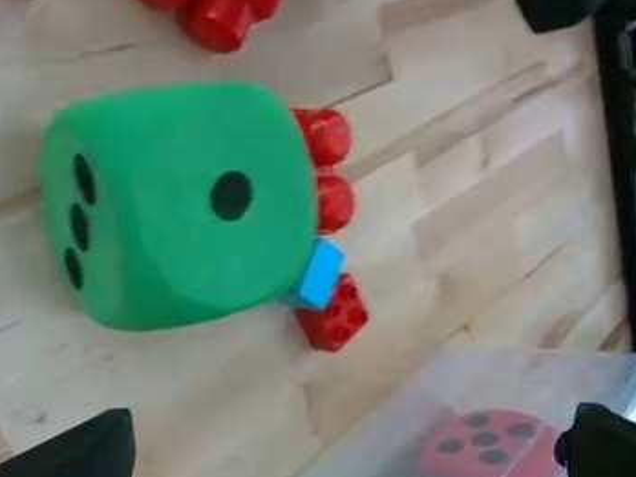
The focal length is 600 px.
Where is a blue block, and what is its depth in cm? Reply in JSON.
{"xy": [311, 295], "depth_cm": 29.3}
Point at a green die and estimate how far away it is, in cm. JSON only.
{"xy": [176, 167], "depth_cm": 18.7}
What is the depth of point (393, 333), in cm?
38.0
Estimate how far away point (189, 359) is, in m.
0.28
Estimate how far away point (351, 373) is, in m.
0.36
